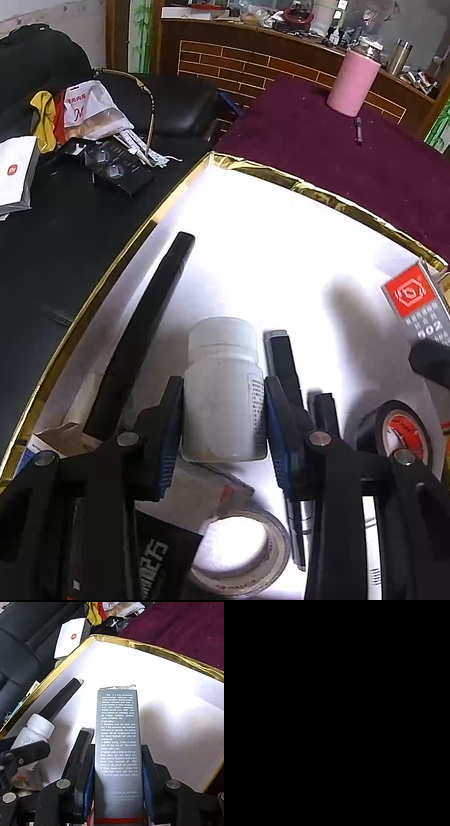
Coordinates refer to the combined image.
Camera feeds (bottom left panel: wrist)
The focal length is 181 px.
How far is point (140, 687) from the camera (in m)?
0.21
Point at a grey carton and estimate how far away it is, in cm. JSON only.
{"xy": [118, 752], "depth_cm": 10.0}
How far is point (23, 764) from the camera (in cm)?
14.4
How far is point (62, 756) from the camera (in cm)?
20.5
